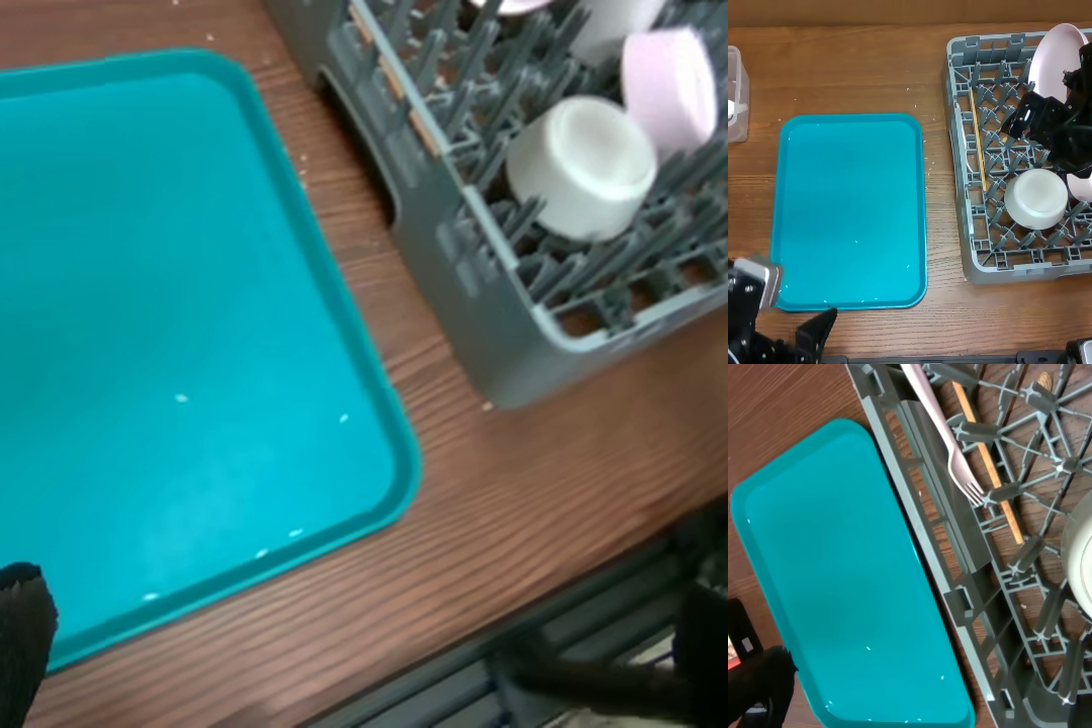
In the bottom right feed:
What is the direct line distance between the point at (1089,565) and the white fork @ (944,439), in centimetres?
roughly 16.7 centimetres
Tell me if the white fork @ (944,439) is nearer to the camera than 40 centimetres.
yes
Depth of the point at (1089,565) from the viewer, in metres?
roughly 0.194 metres
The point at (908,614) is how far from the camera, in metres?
roughly 0.410 metres
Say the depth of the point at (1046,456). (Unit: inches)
roughly 10.5 inches
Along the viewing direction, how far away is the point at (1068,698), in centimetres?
roughly 23.2 centimetres
